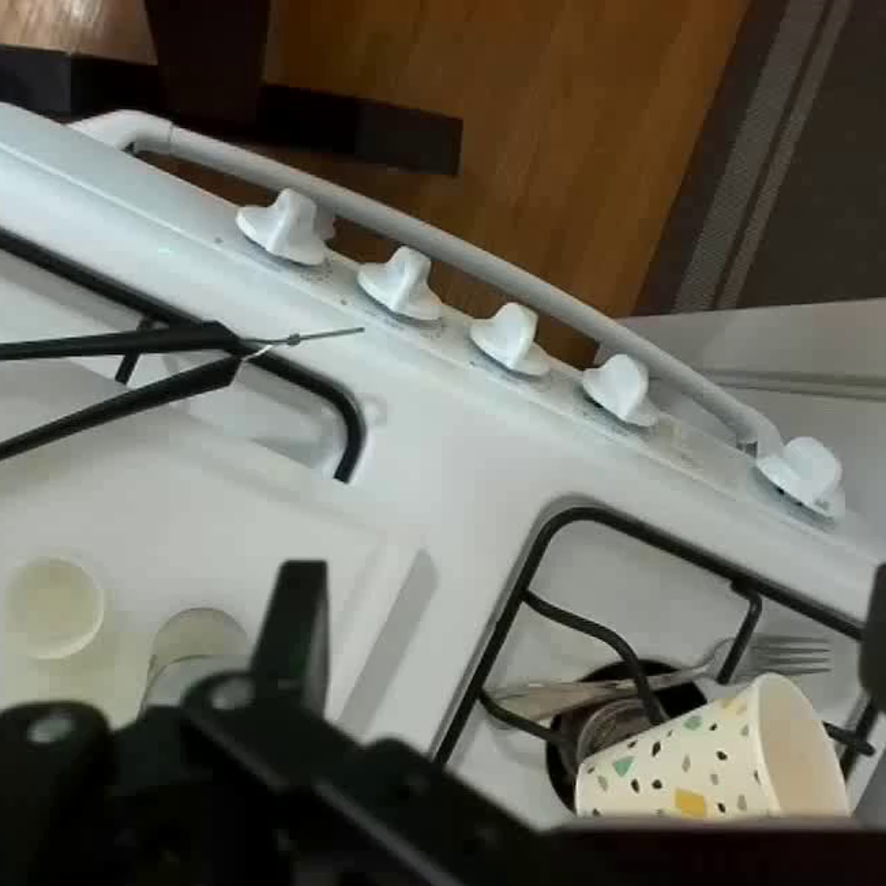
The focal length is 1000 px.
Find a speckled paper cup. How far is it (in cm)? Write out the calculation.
Pixel: (734, 761)
Edge pixels: (598, 752), (831, 744)
Apparent size = √((831 - 598)² + (752 - 744)²) = 233 px
Real size ≈ 11.2 cm
Depth = focal length × real size / apparent size = 1000 × 11.2 / 233 = 48.1 cm
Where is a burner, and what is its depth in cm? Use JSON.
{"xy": [594, 727], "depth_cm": 54.9}
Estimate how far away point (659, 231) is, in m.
1.507
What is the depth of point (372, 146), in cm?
138.2
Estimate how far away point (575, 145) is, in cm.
147.0
